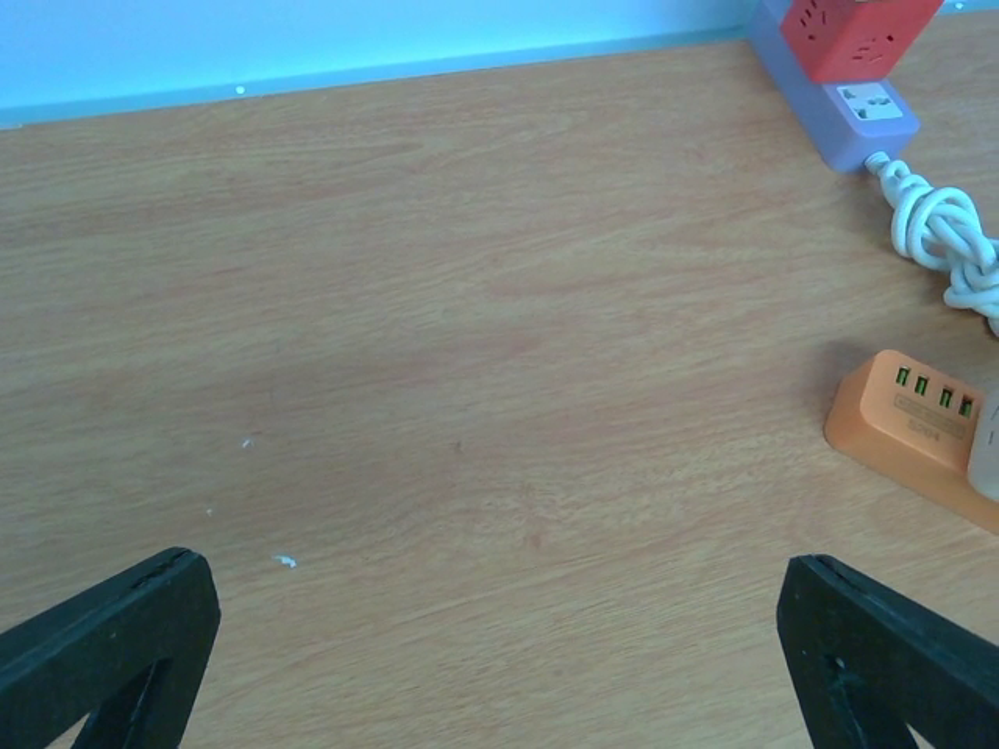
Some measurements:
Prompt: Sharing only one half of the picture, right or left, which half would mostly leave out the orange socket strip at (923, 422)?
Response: left

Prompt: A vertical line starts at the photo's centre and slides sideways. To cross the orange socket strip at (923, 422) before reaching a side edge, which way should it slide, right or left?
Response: right

